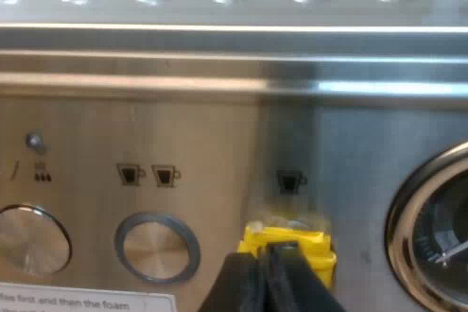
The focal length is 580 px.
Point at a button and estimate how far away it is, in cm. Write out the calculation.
Location: (27, 236)
Opposite edges: (0, 211), (62, 268)
Size in the image = sqrt((62 - 0)**2 + (268 - 211)**2) = 84 px
Real size ~ 1.9 cm
Depth = focal length * real size / size in the image = 580 * 1.9 / 84 = 13.1 cm
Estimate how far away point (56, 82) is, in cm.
11.8
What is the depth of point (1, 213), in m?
0.134
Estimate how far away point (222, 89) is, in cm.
11.4
